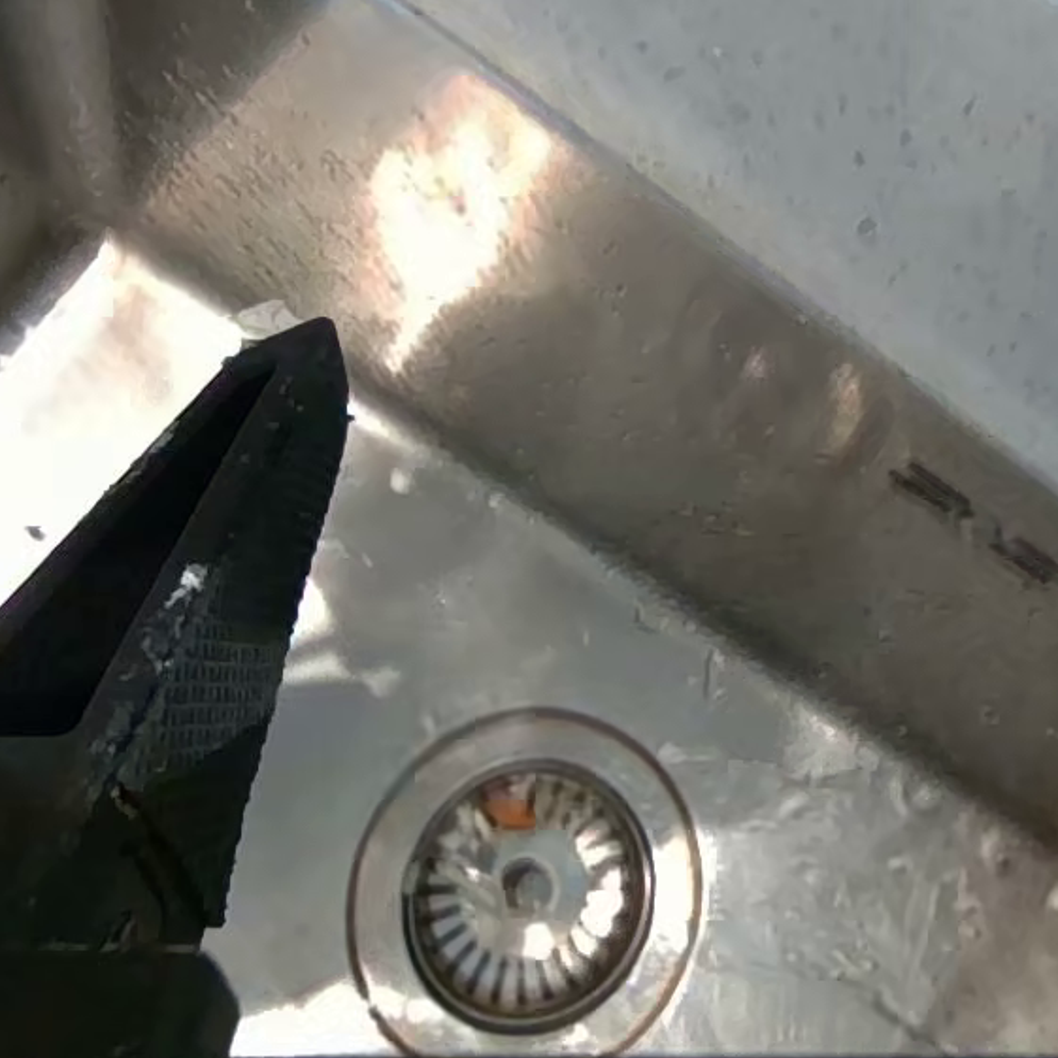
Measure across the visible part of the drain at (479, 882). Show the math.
Physical size ≈ 11.5 cm
Endpoints: (353, 882), (698, 882)
Size in pixels = 698 - 353 = 345 px
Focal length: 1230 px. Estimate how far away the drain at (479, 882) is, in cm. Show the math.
Depth = focal length × physical size / size in pixels = 1230 × 11.5 / 345 = 41.0 cm
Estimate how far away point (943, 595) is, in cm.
32.6
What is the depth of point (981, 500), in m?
0.28
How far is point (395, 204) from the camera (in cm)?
28.9
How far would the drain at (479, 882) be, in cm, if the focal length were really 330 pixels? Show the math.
Depth = focal length × physical size / size in pixels = 330 × 11.5 / 345 = 11.0 cm
